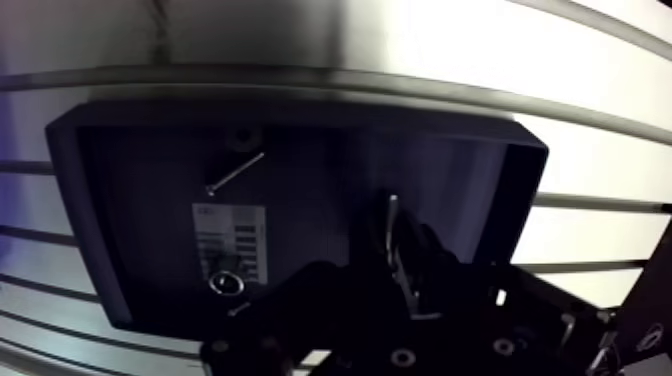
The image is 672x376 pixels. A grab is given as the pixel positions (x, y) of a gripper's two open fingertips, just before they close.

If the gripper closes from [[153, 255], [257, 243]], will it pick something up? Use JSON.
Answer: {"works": false, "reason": "slips"}

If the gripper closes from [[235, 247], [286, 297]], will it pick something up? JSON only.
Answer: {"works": false, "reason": "slips"}

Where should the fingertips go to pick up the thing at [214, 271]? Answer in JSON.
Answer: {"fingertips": [[189, 259], [267, 282]]}

